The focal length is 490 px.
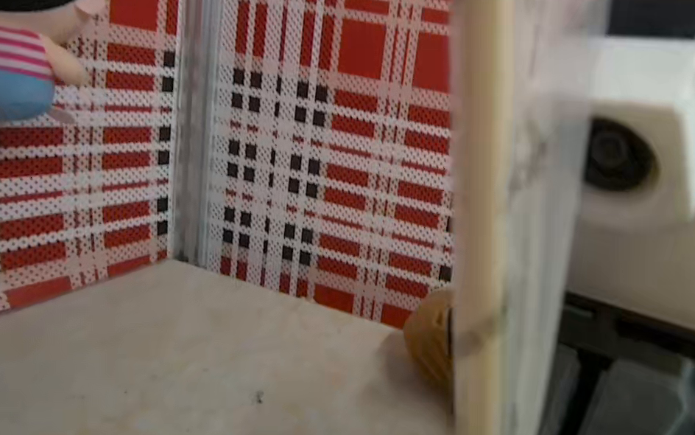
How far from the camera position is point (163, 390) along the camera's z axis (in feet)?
1.726

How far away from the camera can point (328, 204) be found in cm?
77.1

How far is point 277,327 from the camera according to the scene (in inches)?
25.36

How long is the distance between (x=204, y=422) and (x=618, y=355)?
0.434 meters

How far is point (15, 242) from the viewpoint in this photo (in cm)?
69.1

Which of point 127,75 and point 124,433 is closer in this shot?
point 124,433

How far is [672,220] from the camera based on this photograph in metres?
0.081

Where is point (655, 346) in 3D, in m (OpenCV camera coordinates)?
(0.080, 0.032, 0.115)

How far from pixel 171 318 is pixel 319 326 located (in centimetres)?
16.6

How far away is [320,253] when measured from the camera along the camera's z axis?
79.2 centimetres

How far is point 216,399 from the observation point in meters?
0.512

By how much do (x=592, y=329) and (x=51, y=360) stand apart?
56.1 centimetres

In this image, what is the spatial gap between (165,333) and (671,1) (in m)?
0.612

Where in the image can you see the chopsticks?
(482, 150)

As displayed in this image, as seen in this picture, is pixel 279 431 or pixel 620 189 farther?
pixel 279 431

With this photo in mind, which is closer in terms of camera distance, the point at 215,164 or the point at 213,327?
the point at 213,327

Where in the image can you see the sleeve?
[563,18]

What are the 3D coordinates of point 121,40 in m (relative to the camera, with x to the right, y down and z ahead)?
(-0.273, -0.212, 0.725)

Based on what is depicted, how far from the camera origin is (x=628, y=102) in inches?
2.95
